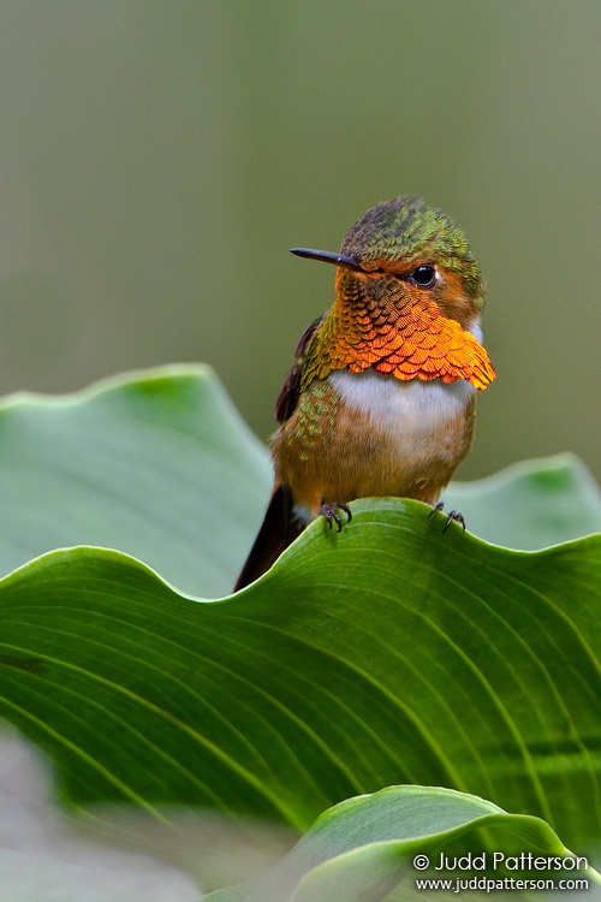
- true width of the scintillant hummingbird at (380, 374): 2.5 cm.
